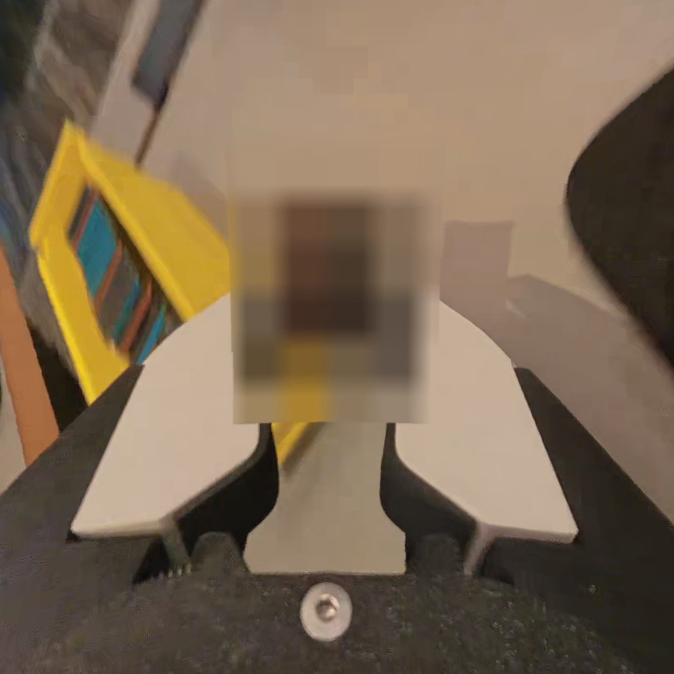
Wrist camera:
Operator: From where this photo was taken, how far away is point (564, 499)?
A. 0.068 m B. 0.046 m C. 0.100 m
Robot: A
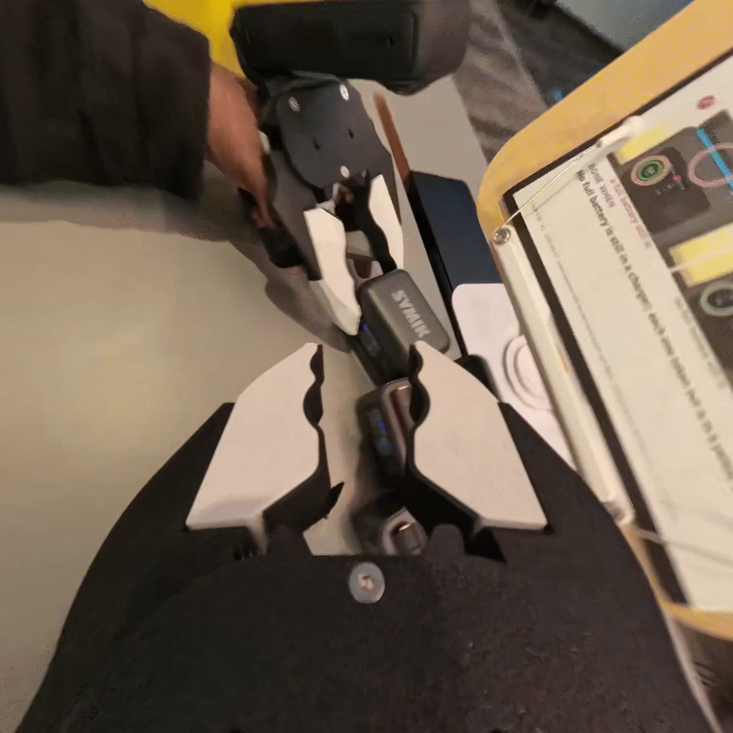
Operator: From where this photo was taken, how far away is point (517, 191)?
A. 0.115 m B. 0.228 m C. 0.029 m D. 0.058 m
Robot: B
